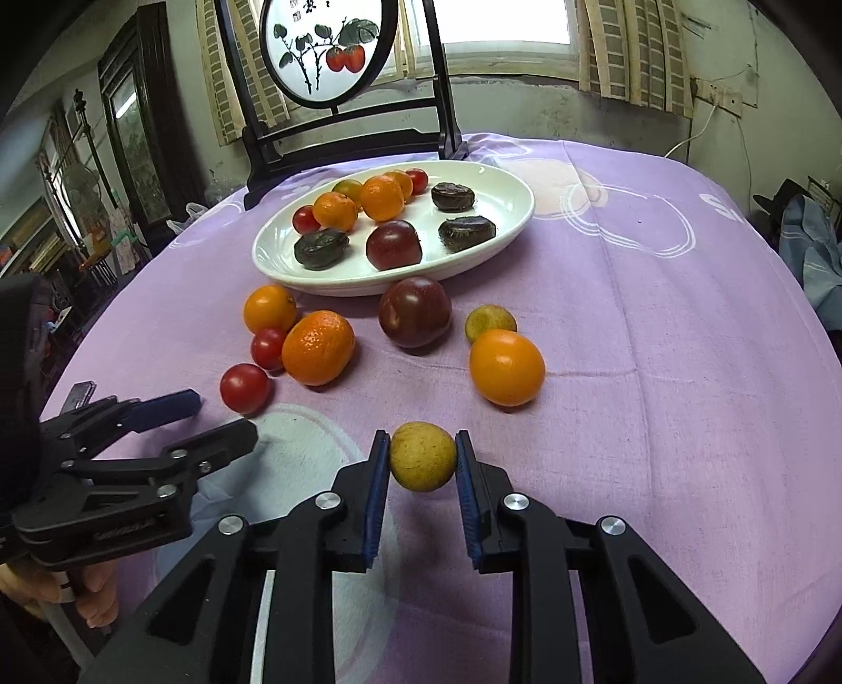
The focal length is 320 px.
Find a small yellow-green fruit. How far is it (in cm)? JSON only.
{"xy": [421, 456], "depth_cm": 10.6}
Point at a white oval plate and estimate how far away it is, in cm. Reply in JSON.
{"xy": [505, 183], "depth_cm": 28.0}
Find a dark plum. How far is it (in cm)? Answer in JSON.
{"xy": [416, 311], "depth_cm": 16.8}
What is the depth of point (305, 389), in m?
0.18
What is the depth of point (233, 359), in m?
0.21
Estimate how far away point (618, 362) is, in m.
0.16
